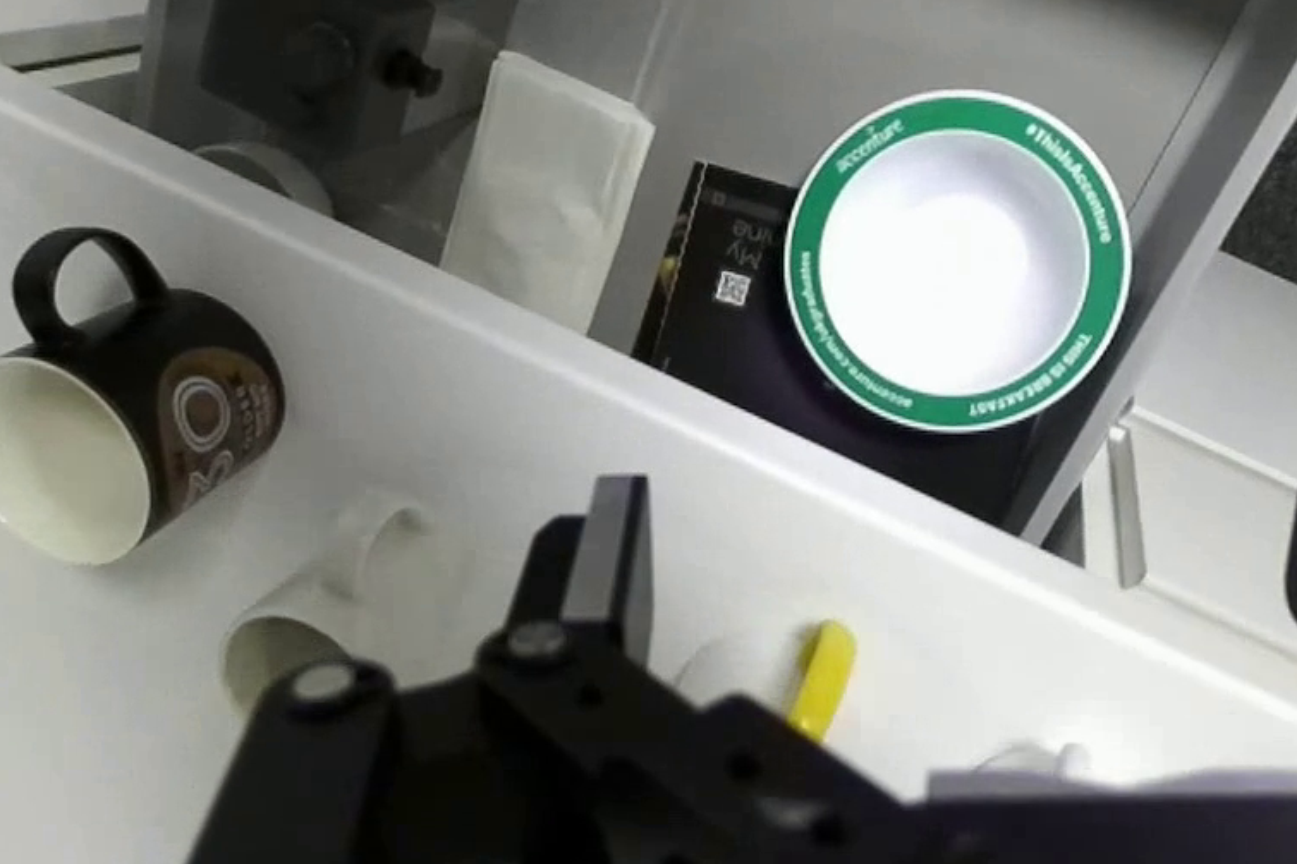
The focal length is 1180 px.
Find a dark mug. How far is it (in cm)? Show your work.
Position in the image: (121, 411)
Endpoints: (22, 536), (186, 290)
Apparent size = √((186 - 22)² + (536 - 290)²) = 296 px
Real size ≈ 11.7 cm
Distance from the camera = focal length × real size / apparent size = 1180 × 11.7 / 296 = 46.6 cm
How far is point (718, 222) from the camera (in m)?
0.64
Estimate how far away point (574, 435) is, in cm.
49.4
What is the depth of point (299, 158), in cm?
59.4
